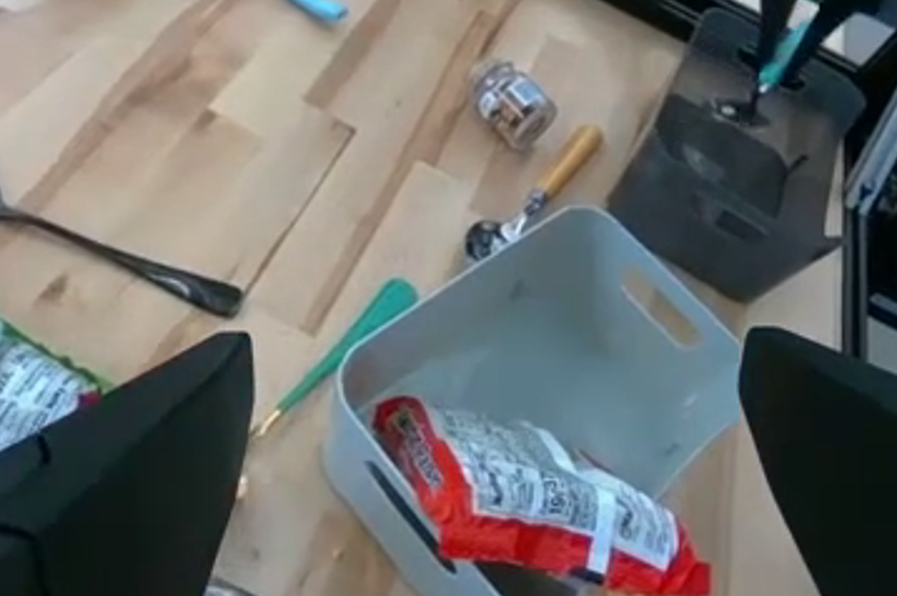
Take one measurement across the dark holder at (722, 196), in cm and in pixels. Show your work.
True span ~ 14.4 cm
Edges: (657, 116), (828, 206)
Apparent span = sqrt((828 - 657)**2 + (206 - 116)**2) = 193 px
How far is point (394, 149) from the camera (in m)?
0.54
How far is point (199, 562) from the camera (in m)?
0.09
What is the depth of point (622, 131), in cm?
61.9
